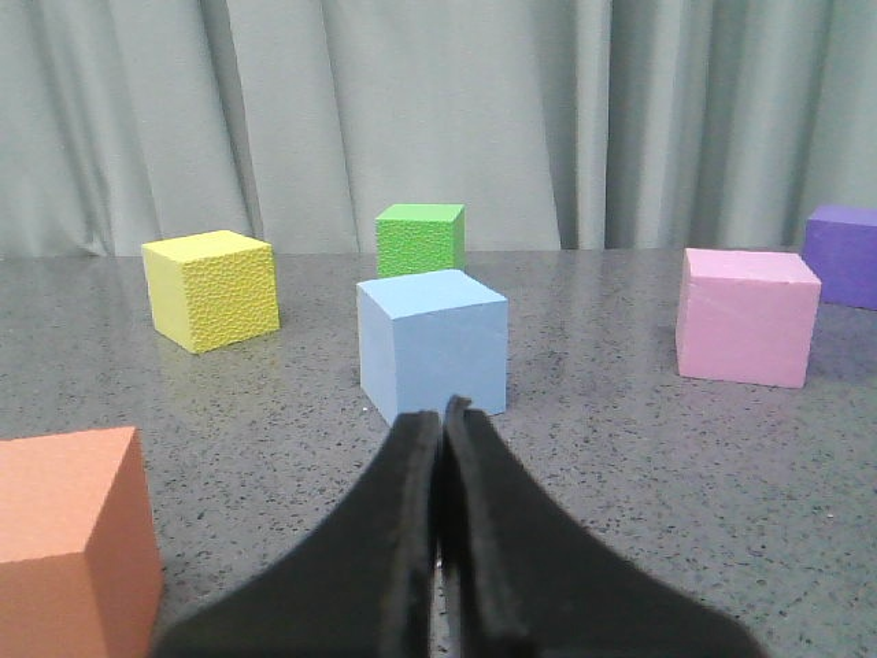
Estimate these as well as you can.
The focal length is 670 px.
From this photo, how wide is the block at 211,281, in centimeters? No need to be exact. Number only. 8
